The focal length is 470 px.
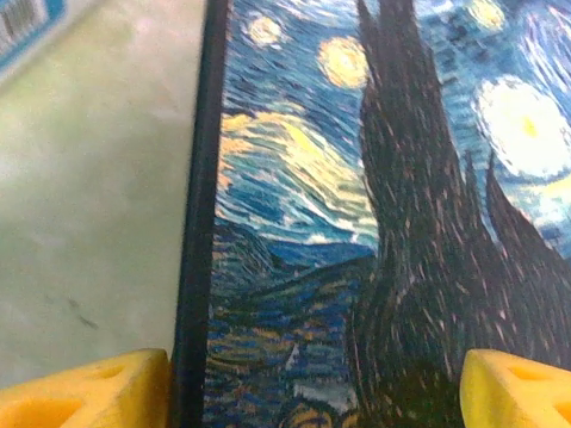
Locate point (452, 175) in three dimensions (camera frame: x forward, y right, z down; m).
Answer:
(0.114, 0.041, -0.009)

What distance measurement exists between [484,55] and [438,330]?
0.081 metres

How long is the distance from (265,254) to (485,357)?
4.6cm

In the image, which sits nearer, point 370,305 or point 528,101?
point 370,305

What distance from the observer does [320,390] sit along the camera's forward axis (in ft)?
0.295

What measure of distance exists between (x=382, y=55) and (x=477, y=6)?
1.61 inches

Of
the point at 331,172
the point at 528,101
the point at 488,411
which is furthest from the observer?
the point at 528,101

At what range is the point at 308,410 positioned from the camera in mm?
88

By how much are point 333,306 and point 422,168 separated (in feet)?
0.136

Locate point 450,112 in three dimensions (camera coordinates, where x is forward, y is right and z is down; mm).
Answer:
(120, 43, -27)

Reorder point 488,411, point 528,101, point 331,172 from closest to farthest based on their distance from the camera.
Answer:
point 488,411 → point 331,172 → point 528,101

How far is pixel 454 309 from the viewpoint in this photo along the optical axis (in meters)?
0.102

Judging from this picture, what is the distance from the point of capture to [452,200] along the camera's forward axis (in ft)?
0.365

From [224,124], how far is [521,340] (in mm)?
82

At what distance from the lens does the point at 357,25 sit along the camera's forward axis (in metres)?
0.124

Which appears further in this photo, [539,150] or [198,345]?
[539,150]

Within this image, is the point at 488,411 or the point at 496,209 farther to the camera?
the point at 496,209

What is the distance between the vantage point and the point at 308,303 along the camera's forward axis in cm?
9.6

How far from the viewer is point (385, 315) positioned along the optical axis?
9.8 centimetres

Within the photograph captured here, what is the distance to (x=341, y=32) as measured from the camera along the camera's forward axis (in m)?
0.122

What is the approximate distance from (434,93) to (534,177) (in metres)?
0.034

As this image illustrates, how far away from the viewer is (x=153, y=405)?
0.087m

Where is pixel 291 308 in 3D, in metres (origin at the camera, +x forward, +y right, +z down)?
(0.095, 0.001, 0.019)
